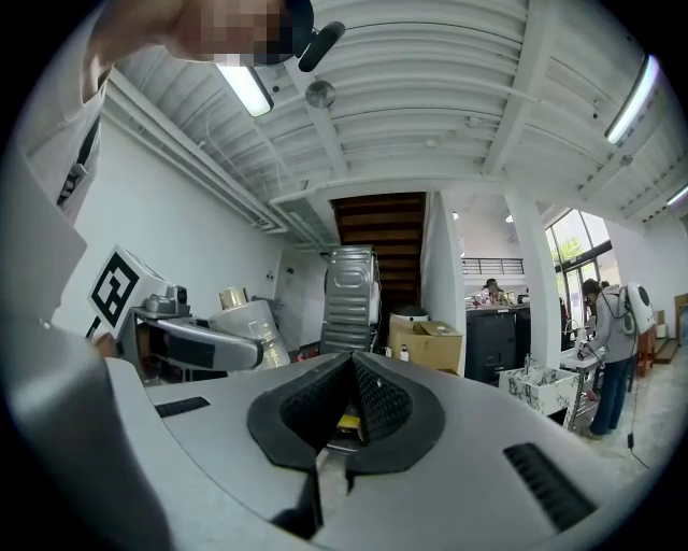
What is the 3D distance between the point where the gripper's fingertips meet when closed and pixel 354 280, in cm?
155.0

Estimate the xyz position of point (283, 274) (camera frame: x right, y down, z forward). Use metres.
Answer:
(-1.307, 0.004, 3.182)

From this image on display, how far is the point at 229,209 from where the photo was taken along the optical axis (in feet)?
6.602

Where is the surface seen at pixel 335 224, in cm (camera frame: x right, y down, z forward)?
(-16.8, -75.0, 234.6)

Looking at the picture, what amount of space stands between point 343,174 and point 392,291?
2.299m

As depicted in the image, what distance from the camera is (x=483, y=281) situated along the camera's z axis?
17.448ft

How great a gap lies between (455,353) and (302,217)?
261.3 centimetres

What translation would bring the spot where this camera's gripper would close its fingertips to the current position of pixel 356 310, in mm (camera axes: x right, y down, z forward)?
(97, 299, 1468)

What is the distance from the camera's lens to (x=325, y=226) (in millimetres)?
2660

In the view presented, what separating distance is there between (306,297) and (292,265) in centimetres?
94.1

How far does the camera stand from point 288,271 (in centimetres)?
336.0

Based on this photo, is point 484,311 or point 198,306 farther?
point 198,306

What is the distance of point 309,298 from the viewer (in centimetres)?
405.3

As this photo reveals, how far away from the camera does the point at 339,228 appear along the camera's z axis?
240.6cm

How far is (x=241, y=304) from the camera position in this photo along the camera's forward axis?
5.64 inches

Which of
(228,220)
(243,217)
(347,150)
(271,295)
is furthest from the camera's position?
(271,295)

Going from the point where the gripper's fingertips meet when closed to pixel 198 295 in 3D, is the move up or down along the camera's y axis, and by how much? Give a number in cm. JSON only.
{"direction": "down", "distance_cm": 20.1}

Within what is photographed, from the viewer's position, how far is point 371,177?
158.0 centimetres

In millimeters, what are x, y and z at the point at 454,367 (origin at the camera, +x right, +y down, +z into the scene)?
(820, 712, 1012)

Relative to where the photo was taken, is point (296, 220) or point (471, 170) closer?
point (471, 170)

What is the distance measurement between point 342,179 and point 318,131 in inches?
23.22

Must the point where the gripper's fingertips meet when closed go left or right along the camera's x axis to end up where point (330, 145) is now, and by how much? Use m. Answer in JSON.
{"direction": "left", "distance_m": 0.155}

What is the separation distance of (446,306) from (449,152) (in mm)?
1663

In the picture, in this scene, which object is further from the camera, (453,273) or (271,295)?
(271,295)

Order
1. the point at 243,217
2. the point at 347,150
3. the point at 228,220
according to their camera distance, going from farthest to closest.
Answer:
the point at 243,217, the point at 228,220, the point at 347,150

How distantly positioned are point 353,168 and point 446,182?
1.070 meters

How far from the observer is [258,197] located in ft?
7.030
